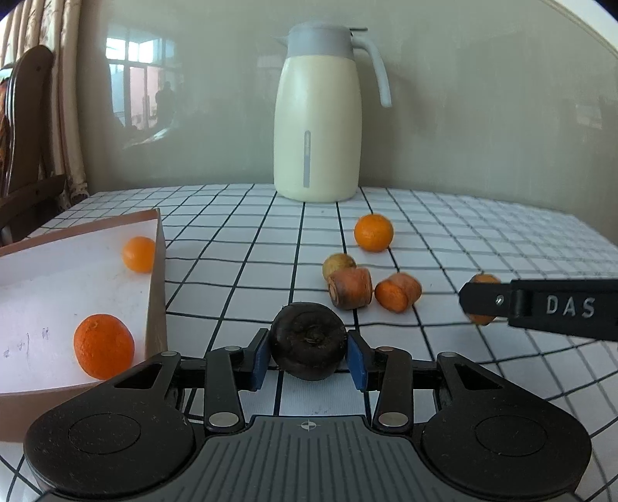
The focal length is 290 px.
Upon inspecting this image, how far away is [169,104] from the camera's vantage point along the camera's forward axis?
45.3cm

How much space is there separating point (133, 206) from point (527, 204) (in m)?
0.81

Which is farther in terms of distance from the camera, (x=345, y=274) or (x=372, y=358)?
(x=345, y=274)

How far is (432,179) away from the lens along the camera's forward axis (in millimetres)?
511

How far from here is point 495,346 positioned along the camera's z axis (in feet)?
0.55

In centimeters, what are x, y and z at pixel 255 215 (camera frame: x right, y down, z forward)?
(-6.9, -6.6, 36.2)

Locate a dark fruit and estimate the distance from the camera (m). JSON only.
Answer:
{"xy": [308, 340], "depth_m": 0.131}

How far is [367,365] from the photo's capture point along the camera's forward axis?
98mm

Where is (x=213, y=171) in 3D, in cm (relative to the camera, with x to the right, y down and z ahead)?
(-18.7, -18.6, 52.1)

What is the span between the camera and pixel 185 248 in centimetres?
28.1

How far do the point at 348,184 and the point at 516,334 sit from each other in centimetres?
30.8

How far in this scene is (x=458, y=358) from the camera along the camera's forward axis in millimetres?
87

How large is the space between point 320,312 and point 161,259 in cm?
16.4

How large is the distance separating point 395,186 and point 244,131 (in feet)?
0.99

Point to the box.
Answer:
(157, 270)

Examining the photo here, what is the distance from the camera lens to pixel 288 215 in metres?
0.36

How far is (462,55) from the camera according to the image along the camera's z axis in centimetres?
38.1

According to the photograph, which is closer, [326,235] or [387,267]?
[387,267]

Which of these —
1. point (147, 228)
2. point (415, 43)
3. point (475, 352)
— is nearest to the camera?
point (475, 352)
